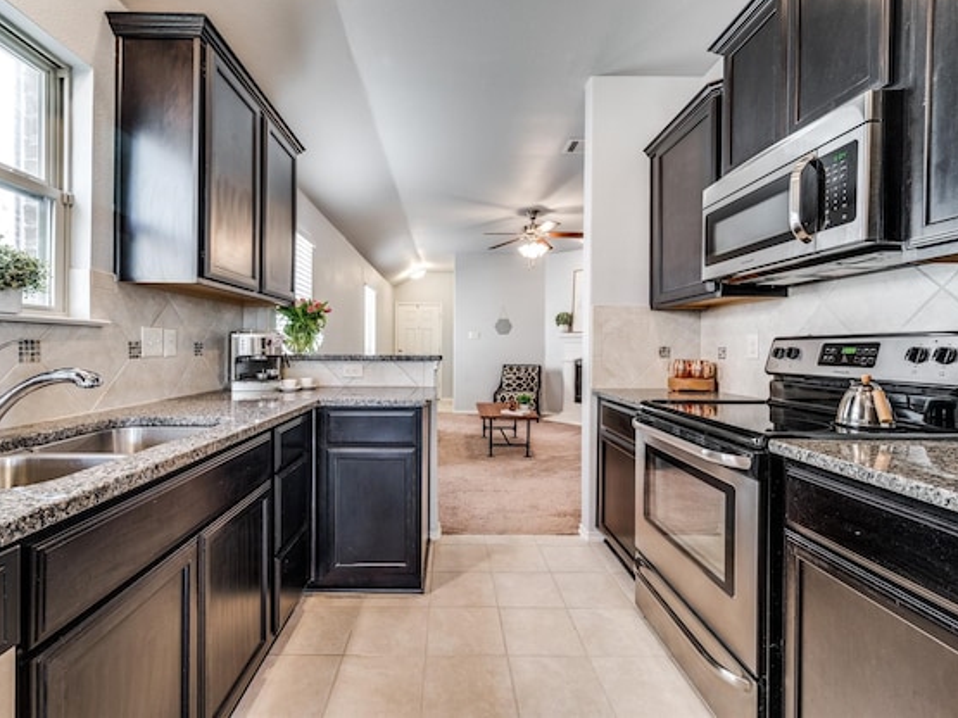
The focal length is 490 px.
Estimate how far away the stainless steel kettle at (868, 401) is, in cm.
134.7
